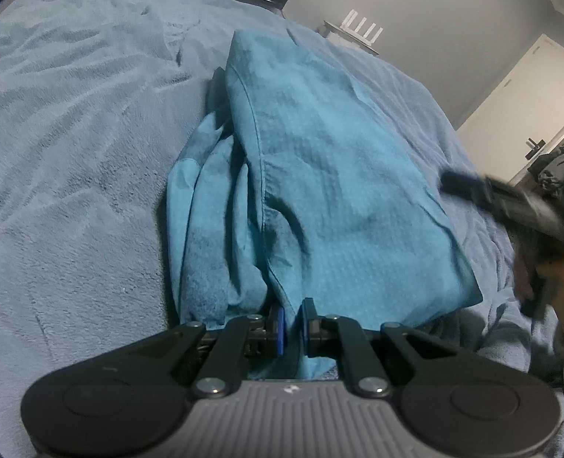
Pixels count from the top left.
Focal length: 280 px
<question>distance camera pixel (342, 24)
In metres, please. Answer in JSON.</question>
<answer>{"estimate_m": 1.511}</answer>
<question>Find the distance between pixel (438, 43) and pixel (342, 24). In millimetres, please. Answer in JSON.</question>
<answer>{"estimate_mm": 861}</answer>
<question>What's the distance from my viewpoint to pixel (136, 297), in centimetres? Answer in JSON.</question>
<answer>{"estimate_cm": 15.1}</answer>
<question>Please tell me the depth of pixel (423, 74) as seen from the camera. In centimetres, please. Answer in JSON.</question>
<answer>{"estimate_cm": 184.6}</answer>
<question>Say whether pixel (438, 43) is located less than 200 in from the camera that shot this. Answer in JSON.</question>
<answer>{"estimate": true}</answer>
